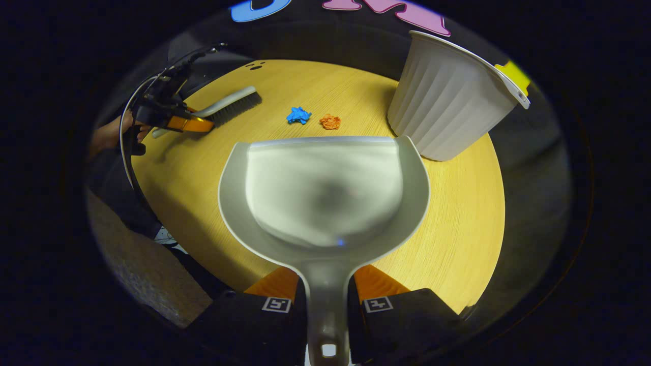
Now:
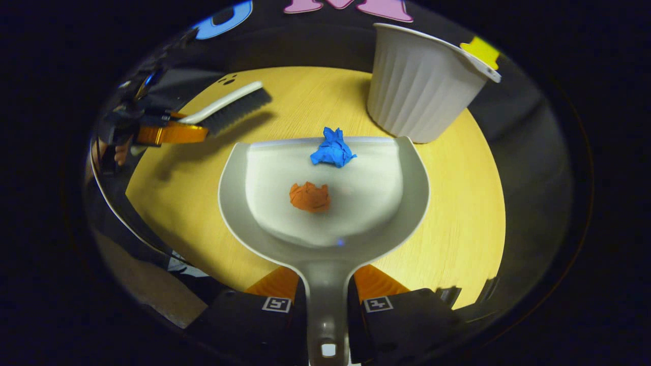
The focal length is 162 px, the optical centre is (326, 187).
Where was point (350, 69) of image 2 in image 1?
[377, 74]
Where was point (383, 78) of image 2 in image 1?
[409, 87]
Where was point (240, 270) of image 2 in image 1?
hidden
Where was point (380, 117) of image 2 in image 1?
[398, 126]
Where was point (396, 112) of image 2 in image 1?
[417, 123]
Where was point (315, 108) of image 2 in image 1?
[337, 106]
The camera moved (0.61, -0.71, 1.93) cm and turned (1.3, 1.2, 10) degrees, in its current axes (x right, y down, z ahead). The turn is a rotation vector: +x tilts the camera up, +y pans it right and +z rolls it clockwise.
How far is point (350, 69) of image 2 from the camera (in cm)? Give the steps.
Same point in image 1: (377, 74)
Lens distortion: too large to triangulate
Depth by eye ≈ 38.3 cm
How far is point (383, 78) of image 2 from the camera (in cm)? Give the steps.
Same point in image 1: (409, 87)
Lens distortion: too large to triangulate
Depth by eye ≈ 17.2 cm
